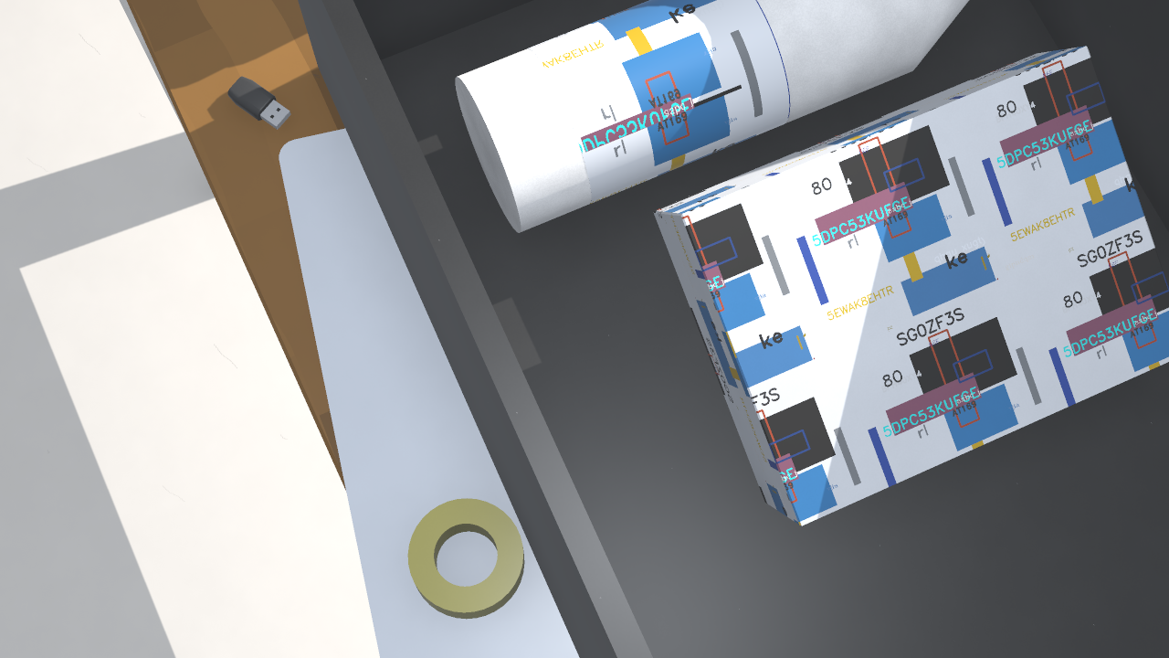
Prompt: Check whether the distance from the camera to the box at (923, 282) is below 40cm. (Y/N)
Response: N

Prompt: What's the depth of the plug at (258, 102) in this frame?
Response: 95.3cm

Prompt: depth of point (48, 554)
Response: 151.9cm

Prompt: What depth would a depth sensor at the camera report for point (995, 408)?
Response: 84.3cm

Prompt: Between point (219, 480) and point (596, 88), what's closest to the camera?
Response: point (596, 88)

